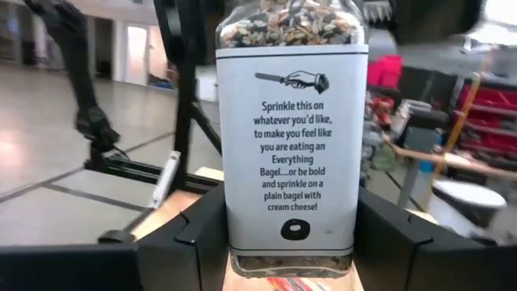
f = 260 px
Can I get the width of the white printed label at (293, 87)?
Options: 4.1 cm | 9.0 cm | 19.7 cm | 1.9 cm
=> 4.1 cm
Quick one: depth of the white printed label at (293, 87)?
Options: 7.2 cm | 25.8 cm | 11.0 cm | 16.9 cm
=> 7.2 cm
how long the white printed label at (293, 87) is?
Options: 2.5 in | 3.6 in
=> 2.5 in
